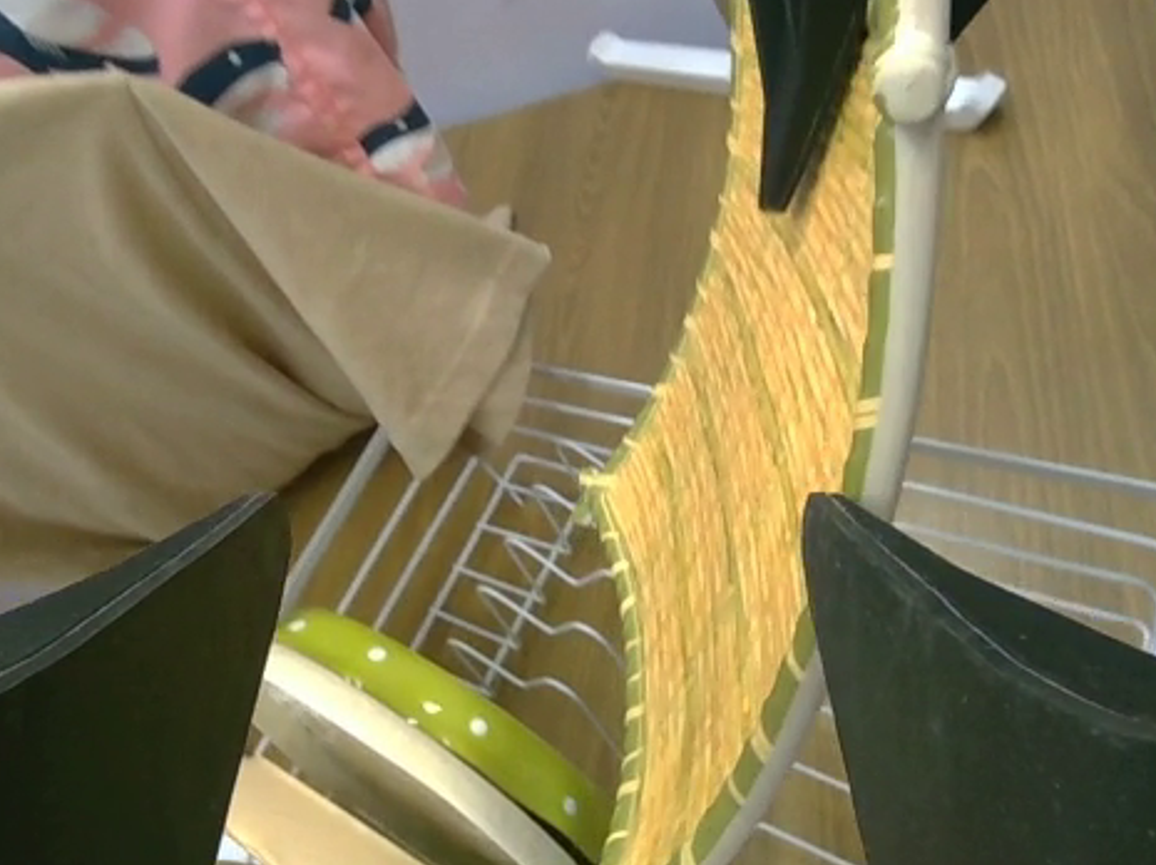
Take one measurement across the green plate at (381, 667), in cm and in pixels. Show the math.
Physical span ≈ 2.3 cm
Edges: (440, 742), (476, 692)
Apparent span = √((476 − 440)² + (742 − 692)²) = 62 px
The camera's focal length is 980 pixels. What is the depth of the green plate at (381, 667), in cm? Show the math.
Depth = focal length × physical span ÷ apparent span = 980 × 2.3 ÷ 62 = 36.4 cm
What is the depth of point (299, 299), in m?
0.408
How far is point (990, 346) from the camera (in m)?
0.540
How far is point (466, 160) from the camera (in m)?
0.889
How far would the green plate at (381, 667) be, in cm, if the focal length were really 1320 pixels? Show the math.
Depth = focal length × physical span ÷ apparent span = 1320 × 2.3 ÷ 62 = 49.0 cm
